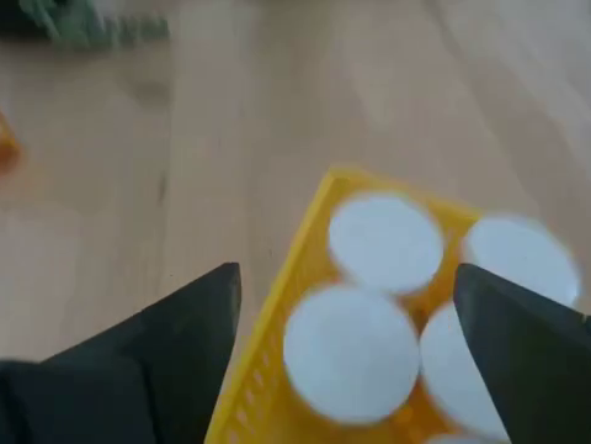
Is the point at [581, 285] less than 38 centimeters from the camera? Yes.
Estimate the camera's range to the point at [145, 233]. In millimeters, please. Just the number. 225
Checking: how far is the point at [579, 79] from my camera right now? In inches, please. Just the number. 13.3
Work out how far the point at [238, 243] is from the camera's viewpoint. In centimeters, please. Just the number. 22.5
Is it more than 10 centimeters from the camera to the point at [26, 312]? Yes.
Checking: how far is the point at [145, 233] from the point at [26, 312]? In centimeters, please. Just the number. 6.6
